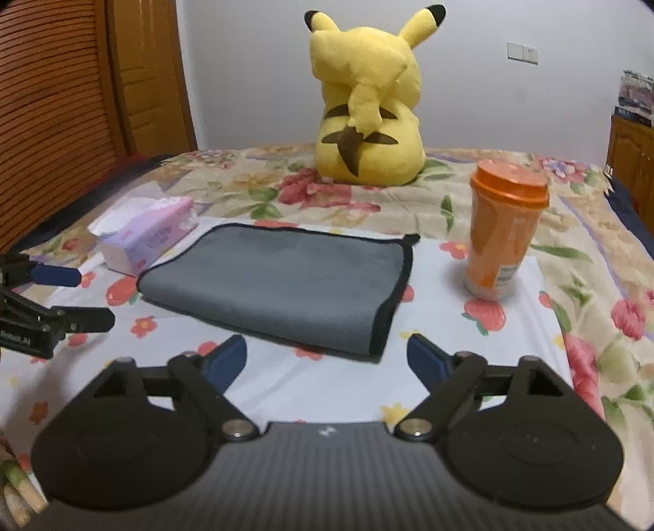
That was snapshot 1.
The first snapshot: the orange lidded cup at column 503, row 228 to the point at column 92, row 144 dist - 1058 mm.
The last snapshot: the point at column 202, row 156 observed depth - 914 mm.
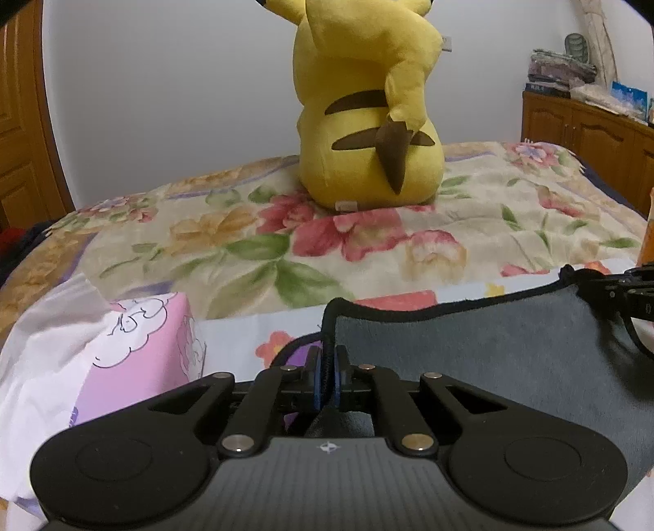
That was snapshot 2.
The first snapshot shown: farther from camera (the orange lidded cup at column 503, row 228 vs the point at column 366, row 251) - The point at column 366, row 251.
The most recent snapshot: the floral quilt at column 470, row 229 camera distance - 382 mm.
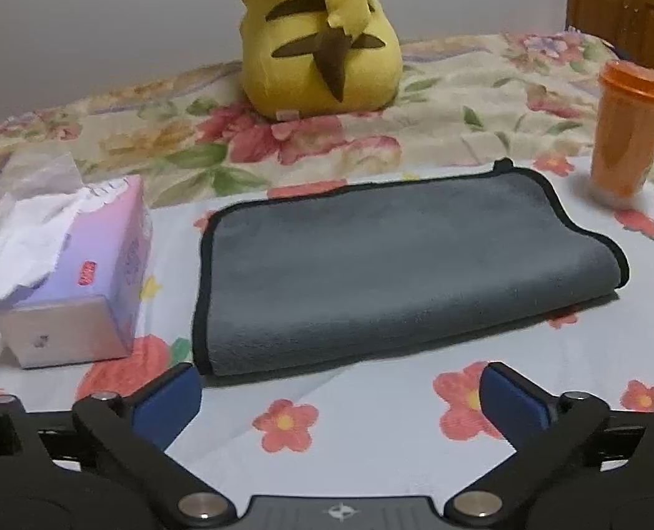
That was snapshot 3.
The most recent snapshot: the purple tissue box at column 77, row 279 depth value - 258 mm.
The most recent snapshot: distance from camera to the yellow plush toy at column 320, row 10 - 548 mm.
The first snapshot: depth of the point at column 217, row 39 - 1362 mm.
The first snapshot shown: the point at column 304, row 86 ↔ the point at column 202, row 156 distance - 876 mm.
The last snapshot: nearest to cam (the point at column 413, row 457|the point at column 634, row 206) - The point at column 413, row 457.
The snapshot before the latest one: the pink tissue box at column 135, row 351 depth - 133 mm.
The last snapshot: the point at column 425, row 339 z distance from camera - 277 mm.
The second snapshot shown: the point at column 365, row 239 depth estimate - 371 mm.
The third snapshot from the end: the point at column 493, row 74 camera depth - 1117 mm.
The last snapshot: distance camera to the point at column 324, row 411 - 249 mm.
